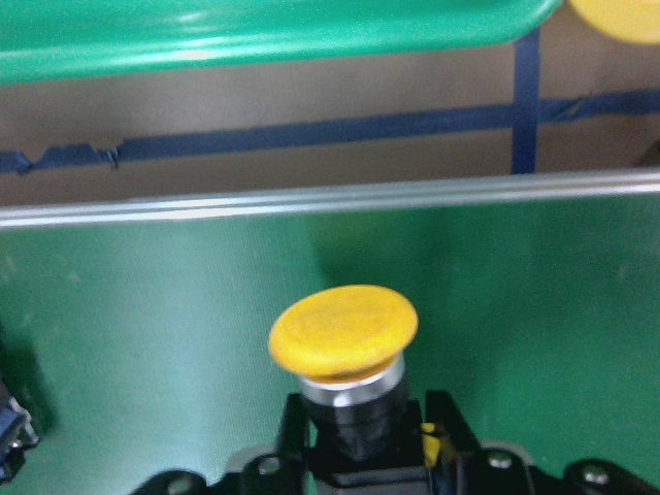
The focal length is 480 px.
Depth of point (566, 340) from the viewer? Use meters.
Somewhere near 0.175m.
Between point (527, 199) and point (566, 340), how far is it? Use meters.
I'd say 0.056m.
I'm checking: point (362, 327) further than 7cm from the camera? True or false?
true
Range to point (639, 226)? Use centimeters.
I'd say 16.1cm.
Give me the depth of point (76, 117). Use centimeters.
Depth: 22.3cm.
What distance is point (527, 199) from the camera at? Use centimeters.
16.0cm or so.
